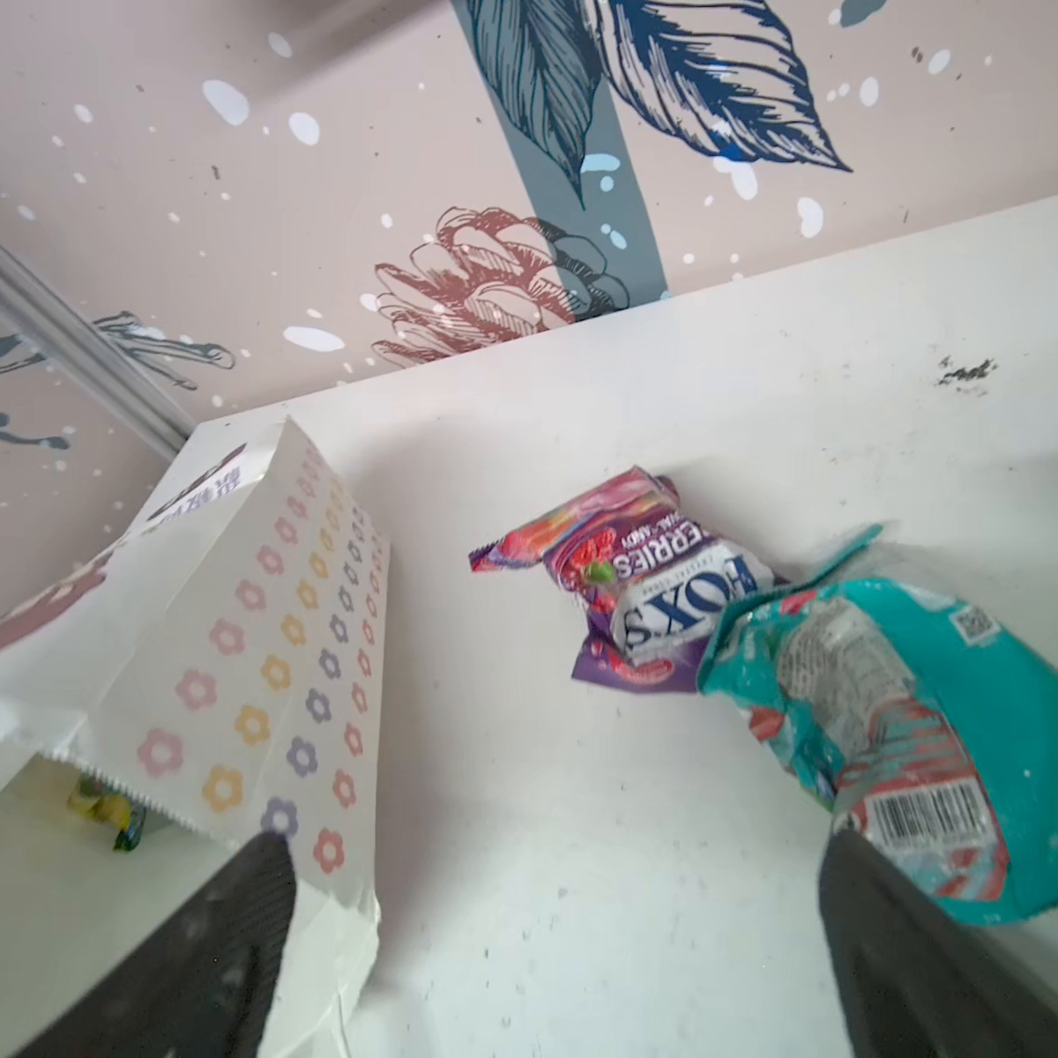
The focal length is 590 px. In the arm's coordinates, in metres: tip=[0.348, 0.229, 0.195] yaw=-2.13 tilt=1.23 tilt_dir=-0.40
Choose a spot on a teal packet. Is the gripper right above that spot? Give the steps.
Teal packet: at (950, 747)
Going straight down, the gripper lands at: (755, 997)
Offset right in the image ≈ 0.084 m
Offset up in the image ≈ 0.056 m
Image right, in the arm's axes = (cos(yaw), sin(yaw)) = (cos(-2.13), sin(-2.13)) = (-0.531, -0.848)
Image up, in the arm's axes = (-sin(yaw), cos(yaw)) = (0.848, -0.531)
Move = offset right · image right + offset up · image up = 0.084 · (-0.531, -0.848) + 0.056 · (0.848, -0.531) = (0.003, -0.101) m
New position = tip + move = (0.348, 0.229) + (0.003, -0.101) = (0.351, 0.128) m
Distance to move = √(0.003² + (-0.101)²) = 0.101 m
Lined up (within 0.02 m)? 0.101 ≥ 0.02, so no
